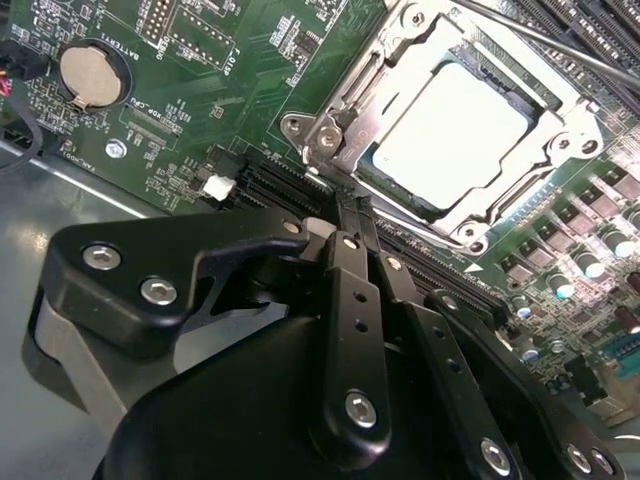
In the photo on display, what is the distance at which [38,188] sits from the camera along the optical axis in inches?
5.63

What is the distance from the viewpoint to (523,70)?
129mm

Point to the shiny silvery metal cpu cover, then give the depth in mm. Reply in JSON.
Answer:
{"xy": [372, 93], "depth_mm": 131}

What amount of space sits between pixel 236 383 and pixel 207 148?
10.8 cm

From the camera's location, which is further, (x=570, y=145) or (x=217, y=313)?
(x=570, y=145)

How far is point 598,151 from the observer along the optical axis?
14.4cm

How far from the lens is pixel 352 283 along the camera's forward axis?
0.318ft

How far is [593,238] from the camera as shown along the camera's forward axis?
0.17m

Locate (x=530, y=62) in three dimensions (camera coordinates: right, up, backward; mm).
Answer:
(69, 57, -128)

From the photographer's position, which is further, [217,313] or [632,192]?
[632,192]

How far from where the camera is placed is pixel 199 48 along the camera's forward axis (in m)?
0.13

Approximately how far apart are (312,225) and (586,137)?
0.10 metres

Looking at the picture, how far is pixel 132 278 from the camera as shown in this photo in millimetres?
70

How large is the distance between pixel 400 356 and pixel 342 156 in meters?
0.08

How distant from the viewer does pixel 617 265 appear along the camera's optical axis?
0.575ft

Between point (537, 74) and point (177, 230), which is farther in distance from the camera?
point (537, 74)

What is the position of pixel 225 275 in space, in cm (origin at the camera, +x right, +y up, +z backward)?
(-2.2, -0.9, -9.5)

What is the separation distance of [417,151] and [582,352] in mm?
156
